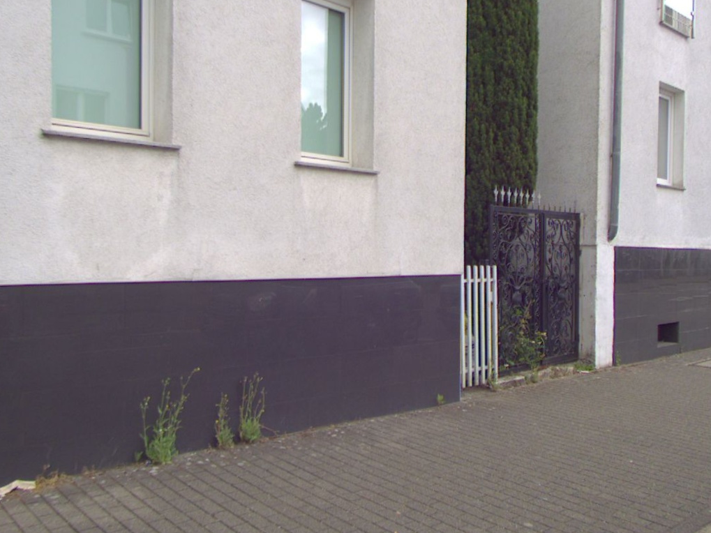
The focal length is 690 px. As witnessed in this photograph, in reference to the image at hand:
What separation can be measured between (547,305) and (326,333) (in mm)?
3616

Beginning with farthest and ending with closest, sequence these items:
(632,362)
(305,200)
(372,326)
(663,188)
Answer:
1. (663,188)
2. (632,362)
3. (372,326)
4. (305,200)

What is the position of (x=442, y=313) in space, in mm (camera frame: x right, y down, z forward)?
(784, 408, 6314)

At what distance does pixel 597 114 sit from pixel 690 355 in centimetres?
362

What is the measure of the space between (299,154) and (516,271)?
3730 millimetres

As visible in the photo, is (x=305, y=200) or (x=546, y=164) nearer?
(x=305, y=200)

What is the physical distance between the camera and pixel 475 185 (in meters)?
7.86

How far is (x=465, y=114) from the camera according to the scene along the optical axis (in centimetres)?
779

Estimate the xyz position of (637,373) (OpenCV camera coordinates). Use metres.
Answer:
(3.29, 1.20, 8.17)

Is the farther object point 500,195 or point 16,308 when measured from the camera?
point 500,195

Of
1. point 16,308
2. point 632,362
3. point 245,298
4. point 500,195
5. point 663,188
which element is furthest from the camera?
point 663,188

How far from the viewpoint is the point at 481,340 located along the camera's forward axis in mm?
7067

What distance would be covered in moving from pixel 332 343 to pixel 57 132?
2.49 metres

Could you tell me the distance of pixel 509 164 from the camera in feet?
25.7

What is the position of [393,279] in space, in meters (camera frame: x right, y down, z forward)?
(0.32, 0.10, 5.88)

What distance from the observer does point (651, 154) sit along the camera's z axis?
9.37 m

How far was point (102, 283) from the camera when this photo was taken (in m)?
4.15

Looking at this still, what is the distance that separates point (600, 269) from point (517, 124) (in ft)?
6.87

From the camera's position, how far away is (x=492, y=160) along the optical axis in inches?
306

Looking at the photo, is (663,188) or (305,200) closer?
(305,200)

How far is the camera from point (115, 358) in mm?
4206

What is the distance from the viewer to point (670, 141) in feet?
33.6

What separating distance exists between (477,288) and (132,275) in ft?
12.4
